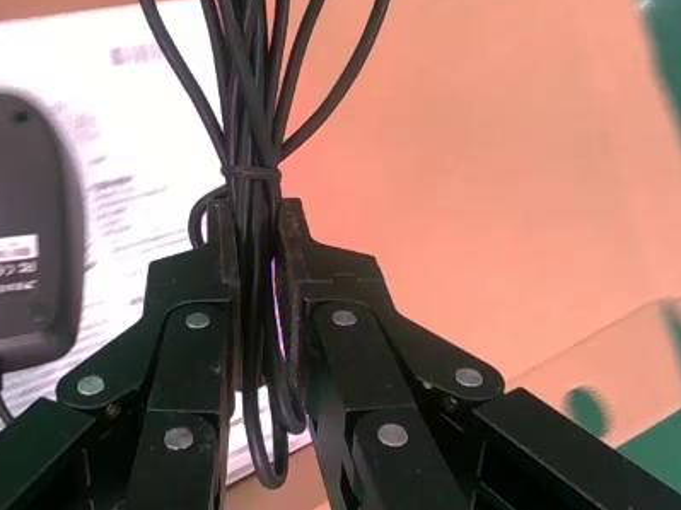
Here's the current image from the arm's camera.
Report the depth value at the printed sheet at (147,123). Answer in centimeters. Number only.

30.9

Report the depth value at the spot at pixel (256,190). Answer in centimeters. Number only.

14.1

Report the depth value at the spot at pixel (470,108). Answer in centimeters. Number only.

34.9

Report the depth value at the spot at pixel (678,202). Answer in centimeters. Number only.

42.8

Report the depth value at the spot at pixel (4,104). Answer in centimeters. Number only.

24.4

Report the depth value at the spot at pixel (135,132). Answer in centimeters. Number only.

30.5

